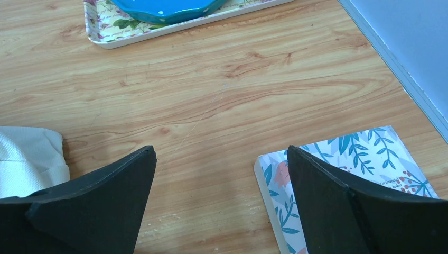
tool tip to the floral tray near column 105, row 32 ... 26 cm
